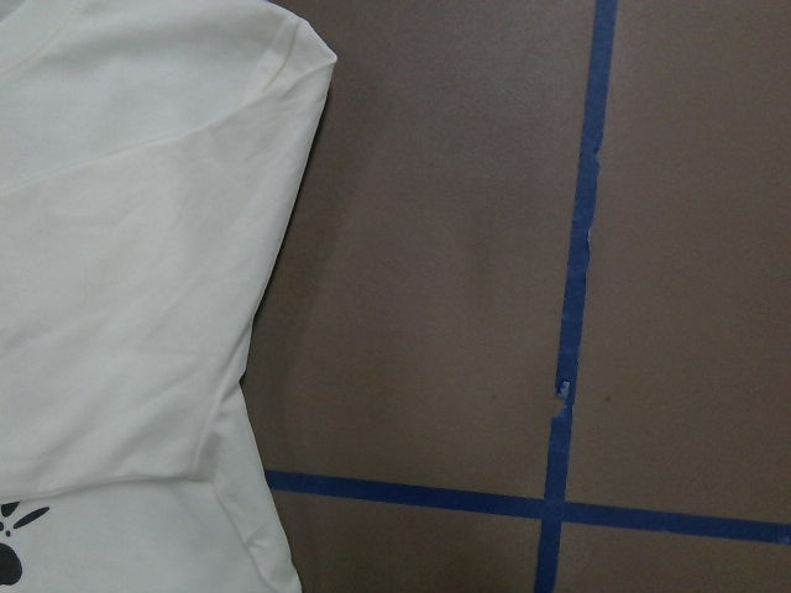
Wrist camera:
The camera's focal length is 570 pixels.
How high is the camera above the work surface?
Approximately 0.281 m
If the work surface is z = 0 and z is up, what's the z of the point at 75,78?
Approximately 0.000 m
